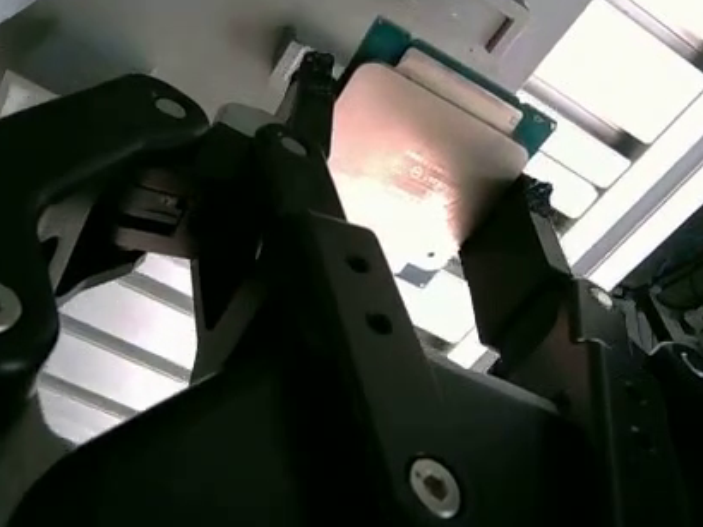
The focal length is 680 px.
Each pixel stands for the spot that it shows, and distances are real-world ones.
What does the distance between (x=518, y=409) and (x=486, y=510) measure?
25mm

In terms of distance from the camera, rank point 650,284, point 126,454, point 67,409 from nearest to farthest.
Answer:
point 126,454, point 67,409, point 650,284

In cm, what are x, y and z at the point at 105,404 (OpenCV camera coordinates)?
(-12.0, 6.8, 34.1)

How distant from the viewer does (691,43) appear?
0.736 ft

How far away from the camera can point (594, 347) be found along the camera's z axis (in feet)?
0.330

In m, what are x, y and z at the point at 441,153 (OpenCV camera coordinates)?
(0.019, -0.023, 0.140)

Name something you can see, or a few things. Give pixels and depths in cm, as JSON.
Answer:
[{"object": "cpu", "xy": [417, 162], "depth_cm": 14.1}]

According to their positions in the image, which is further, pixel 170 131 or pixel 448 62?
pixel 448 62

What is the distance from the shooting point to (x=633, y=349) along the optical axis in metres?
0.112

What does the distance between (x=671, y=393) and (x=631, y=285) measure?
134.2cm

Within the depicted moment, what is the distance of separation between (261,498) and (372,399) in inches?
0.55

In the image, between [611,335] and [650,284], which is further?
[650,284]

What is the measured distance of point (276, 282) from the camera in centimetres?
8.8

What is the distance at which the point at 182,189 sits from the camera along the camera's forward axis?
4.06 inches

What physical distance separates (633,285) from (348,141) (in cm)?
133.2

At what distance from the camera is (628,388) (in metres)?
0.095

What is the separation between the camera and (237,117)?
11.6 cm

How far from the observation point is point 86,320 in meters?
0.306
